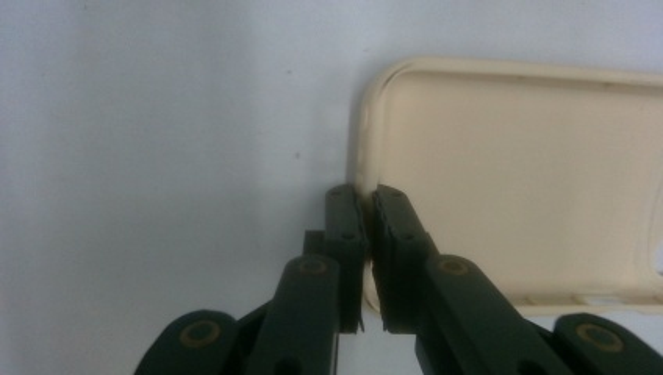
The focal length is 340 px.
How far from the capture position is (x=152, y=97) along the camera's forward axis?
0.090 meters

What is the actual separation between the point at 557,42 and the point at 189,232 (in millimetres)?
126

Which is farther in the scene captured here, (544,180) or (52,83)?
(544,180)

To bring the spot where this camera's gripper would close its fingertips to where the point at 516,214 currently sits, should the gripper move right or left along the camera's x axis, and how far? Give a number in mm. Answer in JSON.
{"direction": "right", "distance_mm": 55}

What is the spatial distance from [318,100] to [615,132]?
0.102 meters

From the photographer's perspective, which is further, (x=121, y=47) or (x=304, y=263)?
(x=121, y=47)

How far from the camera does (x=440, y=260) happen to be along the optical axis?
65mm

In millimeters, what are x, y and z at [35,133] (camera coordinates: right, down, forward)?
(-77, -14, 87)

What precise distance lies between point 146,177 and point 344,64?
64 mm

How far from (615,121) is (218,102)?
0.422 ft

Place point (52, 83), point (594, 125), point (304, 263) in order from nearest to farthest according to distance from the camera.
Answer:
1. point (304, 263)
2. point (52, 83)
3. point (594, 125)

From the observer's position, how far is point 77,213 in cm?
9.3

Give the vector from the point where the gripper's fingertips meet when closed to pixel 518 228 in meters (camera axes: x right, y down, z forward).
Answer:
(0.056, 0.006, 0.004)

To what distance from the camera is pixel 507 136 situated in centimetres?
10.9

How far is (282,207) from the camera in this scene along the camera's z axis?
102 mm

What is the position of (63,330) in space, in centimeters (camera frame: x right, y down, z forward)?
(-7.9, 4.2, 10.0)

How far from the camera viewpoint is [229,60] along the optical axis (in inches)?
3.57

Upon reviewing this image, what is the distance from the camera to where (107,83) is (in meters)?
0.087

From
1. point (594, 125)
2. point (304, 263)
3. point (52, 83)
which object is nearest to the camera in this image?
point (304, 263)

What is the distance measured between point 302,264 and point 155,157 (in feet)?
0.186

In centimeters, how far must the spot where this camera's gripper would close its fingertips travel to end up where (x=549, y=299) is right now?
7.2

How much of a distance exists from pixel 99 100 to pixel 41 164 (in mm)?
23

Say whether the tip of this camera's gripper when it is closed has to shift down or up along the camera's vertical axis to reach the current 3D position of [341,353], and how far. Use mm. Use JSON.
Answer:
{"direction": "down", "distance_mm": 49}

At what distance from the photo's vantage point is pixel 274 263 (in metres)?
0.106

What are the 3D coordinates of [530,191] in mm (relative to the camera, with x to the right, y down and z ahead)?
(68, 1, 114)

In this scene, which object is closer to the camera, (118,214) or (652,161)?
(118,214)

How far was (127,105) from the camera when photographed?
0.089 m
